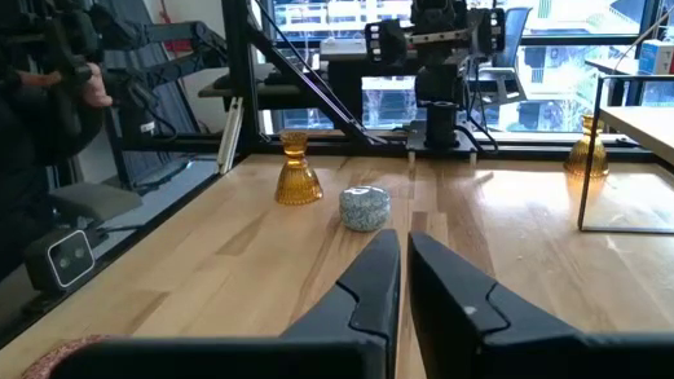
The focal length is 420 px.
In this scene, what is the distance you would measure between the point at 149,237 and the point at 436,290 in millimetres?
508

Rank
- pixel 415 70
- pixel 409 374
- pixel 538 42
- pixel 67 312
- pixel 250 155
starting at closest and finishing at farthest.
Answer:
pixel 409 374 < pixel 67 312 < pixel 415 70 < pixel 250 155 < pixel 538 42

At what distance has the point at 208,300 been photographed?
39.8 centimetres

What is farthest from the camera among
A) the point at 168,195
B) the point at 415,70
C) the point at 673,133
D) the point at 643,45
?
the point at 643,45

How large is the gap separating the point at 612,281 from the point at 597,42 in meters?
3.660

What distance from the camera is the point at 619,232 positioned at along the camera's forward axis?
46.9 centimetres

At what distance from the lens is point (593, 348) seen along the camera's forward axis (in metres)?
0.034

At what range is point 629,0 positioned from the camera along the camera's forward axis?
3116 millimetres

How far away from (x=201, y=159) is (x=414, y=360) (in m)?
0.620

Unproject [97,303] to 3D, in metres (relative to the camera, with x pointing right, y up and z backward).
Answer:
(-0.219, -0.104, -0.404)

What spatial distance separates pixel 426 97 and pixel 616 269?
0.414 m

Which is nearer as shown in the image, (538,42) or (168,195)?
(168,195)

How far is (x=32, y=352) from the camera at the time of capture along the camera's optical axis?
0.348 meters

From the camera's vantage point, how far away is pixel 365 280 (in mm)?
76

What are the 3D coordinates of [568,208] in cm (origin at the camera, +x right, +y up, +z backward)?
(30.8, -2.6, -53.2)

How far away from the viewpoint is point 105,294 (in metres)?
0.417

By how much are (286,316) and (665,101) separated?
346.6 centimetres

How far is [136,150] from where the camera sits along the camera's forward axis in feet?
2.957

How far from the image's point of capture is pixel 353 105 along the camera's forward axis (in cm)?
119.0

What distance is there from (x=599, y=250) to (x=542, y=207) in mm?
112

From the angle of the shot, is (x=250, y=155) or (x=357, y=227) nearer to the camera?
(x=357, y=227)

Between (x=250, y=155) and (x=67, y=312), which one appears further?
(x=250, y=155)

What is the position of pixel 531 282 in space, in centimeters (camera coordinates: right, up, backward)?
(18.7, -9.0, -39.2)
